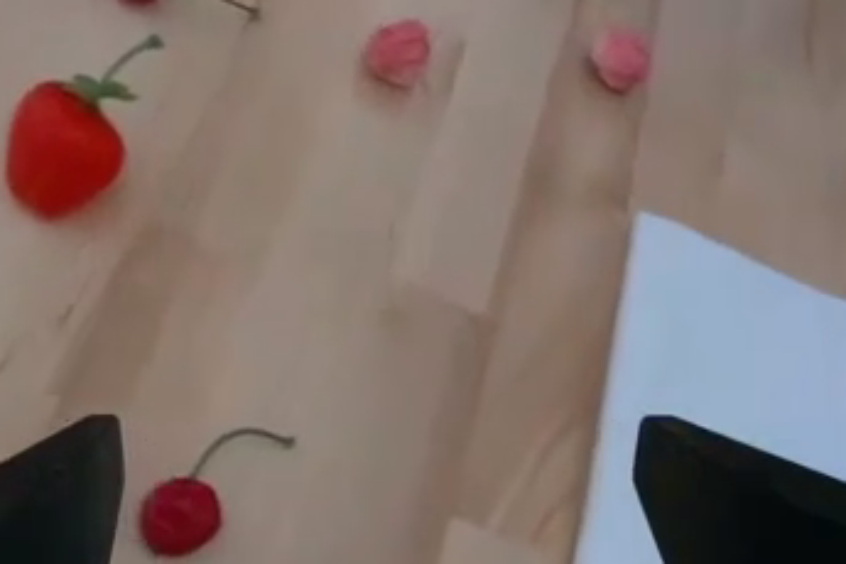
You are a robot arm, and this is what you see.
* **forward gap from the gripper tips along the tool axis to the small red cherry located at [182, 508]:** 4 inches
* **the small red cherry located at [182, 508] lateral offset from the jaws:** left: 2 inches
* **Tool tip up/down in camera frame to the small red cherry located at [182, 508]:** down
